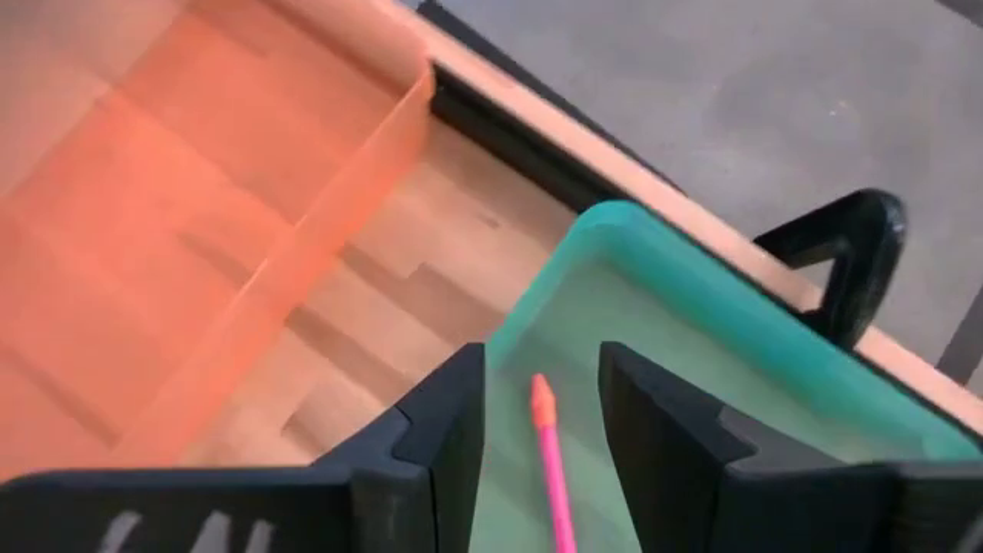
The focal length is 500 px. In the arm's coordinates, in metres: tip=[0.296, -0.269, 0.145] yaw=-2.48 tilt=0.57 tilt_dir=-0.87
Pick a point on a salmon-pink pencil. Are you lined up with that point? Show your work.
Salmon-pink pencil: at (544, 400)
Where the gripper would land: (530, 375)
Error right in the image ≈ 0.007 m
Error up in the image ≈ -0.012 m
Image right, in the arm's axes = (cos(yaw), sin(yaw)) = (cos(-2.48), sin(-2.48)) = (-0.789, -0.614)
Image up, in the arm's axes = (-sin(yaw), cos(yaw)) = (0.614, -0.789)
Move = error right * image right + error up * image up = 0.007 * (-0.789, -0.614) + (-0.012) * (0.614, -0.789) = (-0.013, 0.005) m
Target = tip + move = (0.296, -0.269) + (-0.013, 0.005) = (0.283, -0.264) m
Length of the move = sqrt((-0.013)^2 + 0.005^2) = 0.014 m
Lined up (within 0.02 m)? 0.014 < 0.02, so yes
